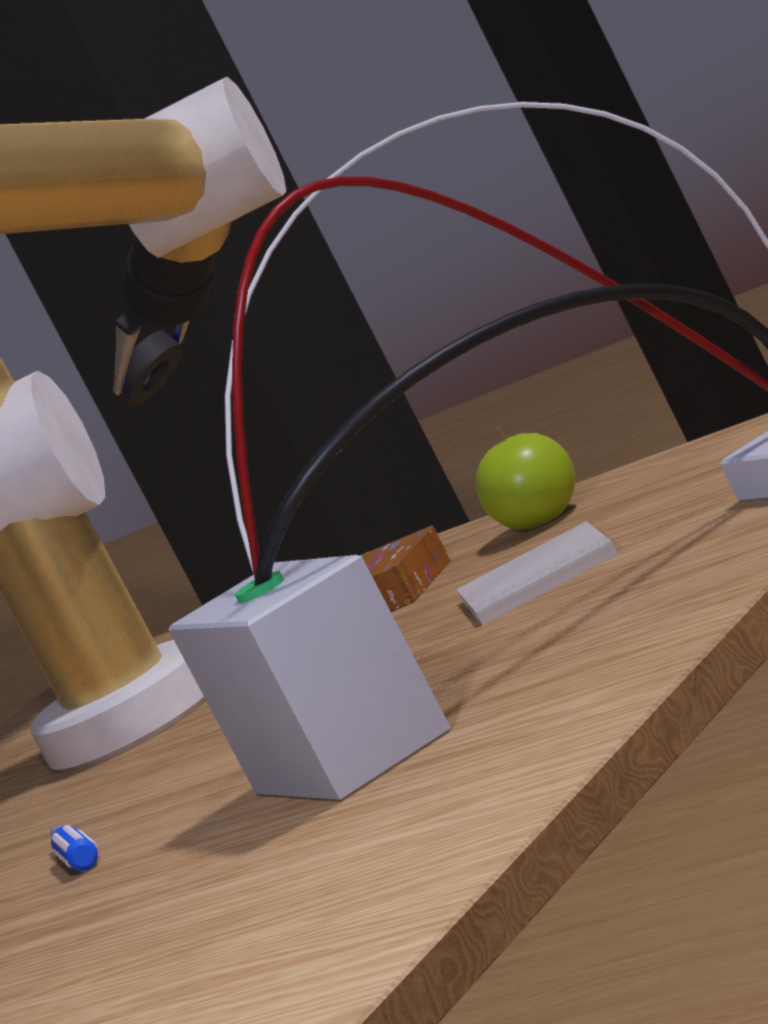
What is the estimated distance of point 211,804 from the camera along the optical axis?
1.963 m

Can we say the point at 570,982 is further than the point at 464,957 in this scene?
Yes

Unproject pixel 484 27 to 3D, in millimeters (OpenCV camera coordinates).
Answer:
(131, -629, 4359)

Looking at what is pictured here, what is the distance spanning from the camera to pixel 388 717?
1831mm

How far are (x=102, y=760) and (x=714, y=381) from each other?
7.504 ft

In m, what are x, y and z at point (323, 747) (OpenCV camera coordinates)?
(-0.033, 0.127, 1.814)

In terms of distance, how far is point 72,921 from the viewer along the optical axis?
186.0 centimetres

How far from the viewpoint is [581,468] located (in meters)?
6.095

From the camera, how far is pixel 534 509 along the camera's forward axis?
2.234 m

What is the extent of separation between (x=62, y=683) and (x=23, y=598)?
64 mm

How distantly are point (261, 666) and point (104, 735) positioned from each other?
0.434m

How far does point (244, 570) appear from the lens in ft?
16.449

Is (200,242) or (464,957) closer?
(464,957)

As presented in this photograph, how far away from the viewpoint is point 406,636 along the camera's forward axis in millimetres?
2138

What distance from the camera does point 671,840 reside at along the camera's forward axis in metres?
3.759

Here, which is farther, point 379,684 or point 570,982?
point 570,982

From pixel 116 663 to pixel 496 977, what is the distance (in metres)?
1.448

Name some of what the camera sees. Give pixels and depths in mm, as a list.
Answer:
- tile (536,572): 2081 mm
